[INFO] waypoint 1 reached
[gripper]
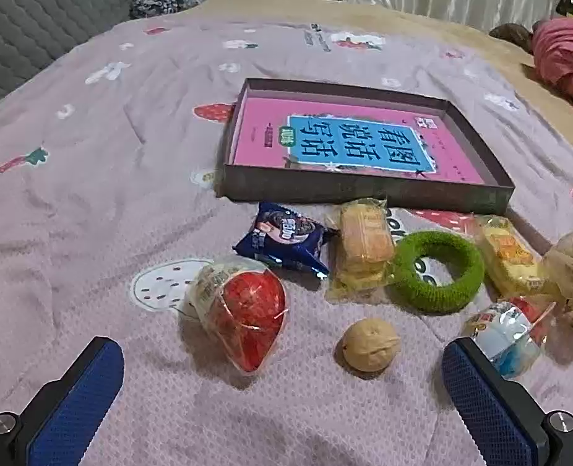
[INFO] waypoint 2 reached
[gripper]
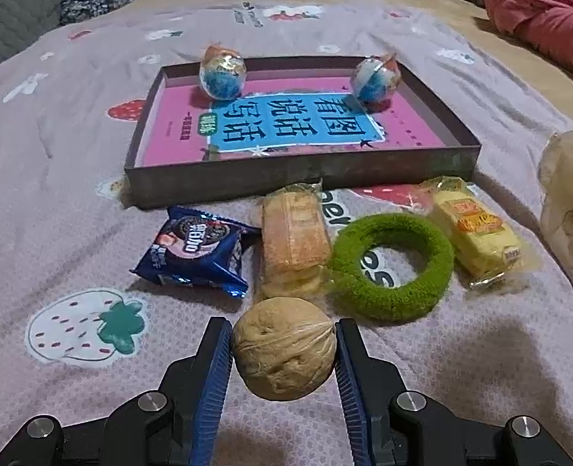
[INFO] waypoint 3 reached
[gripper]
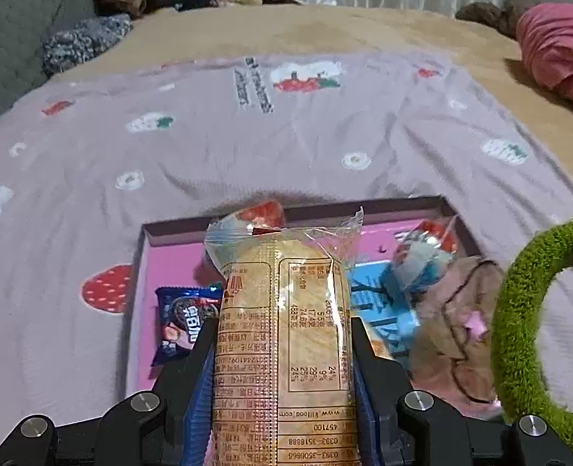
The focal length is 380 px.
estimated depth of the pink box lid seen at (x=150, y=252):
35.2 centimetres
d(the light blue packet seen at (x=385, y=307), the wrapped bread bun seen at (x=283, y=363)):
23.2 centimetres
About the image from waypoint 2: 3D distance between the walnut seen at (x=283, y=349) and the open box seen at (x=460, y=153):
26.9 centimetres
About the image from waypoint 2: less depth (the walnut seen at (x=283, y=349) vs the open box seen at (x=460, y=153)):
the walnut
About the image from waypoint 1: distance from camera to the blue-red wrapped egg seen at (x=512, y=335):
17.9 centimetres
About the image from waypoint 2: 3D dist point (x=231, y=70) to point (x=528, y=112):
39.2 centimetres
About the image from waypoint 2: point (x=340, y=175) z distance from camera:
30.0 centimetres
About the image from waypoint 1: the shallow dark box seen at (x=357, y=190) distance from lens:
35.1 centimetres
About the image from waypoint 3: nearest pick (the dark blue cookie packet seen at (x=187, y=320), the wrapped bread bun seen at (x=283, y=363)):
the wrapped bread bun
